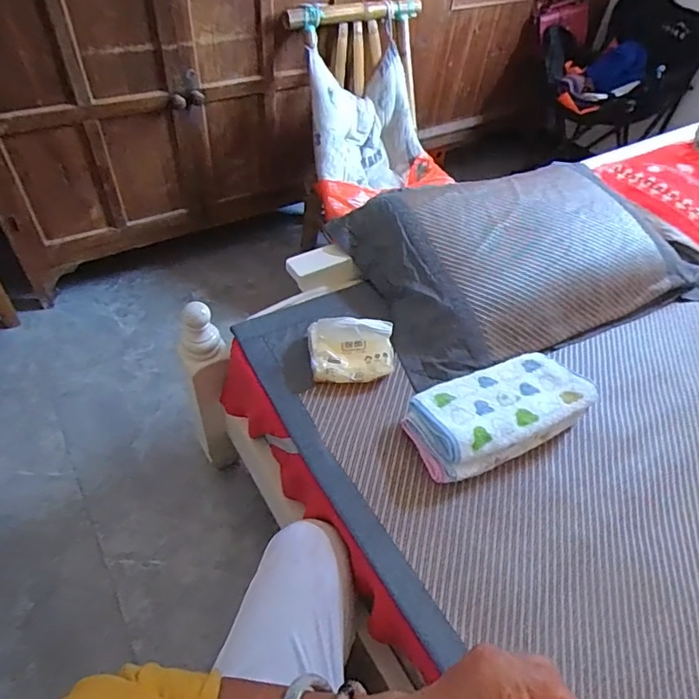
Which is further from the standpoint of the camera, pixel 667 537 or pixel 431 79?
pixel 431 79

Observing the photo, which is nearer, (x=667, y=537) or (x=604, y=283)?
(x=667, y=537)

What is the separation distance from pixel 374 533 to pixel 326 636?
12.6cm

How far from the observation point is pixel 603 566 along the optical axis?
65.1 centimetres

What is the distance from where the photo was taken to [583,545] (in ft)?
2.195

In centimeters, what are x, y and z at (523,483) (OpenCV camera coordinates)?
(24.4, 18.8, 70.5)

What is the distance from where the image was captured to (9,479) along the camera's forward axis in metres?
1.085

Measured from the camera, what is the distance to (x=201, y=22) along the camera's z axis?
1.213m

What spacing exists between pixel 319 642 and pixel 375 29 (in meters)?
1.469

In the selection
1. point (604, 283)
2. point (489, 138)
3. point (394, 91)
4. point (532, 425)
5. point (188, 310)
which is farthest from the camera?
point (489, 138)

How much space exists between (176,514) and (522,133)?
1.916 meters

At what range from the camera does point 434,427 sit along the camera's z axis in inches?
26.81

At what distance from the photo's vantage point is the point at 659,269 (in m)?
0.945

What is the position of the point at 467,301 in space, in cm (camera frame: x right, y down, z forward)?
(19.2, -7.8, 81.2)

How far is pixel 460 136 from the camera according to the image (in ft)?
6.465

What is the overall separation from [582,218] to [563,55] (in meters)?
1.335

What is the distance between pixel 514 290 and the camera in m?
0.847

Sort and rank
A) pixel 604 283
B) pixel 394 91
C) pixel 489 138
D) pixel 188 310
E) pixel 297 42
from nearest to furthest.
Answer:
pixel 188 310 → pixel 604 283 → pixel 297 42 → pixel 394 91 → pixel 489 138

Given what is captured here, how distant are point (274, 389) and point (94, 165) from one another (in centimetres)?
88.2

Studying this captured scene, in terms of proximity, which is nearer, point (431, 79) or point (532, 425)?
point (532, 425)

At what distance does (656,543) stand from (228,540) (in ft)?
2.604

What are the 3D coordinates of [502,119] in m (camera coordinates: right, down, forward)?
(0.611, -0.919, 2.002)

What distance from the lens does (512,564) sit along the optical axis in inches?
24.86
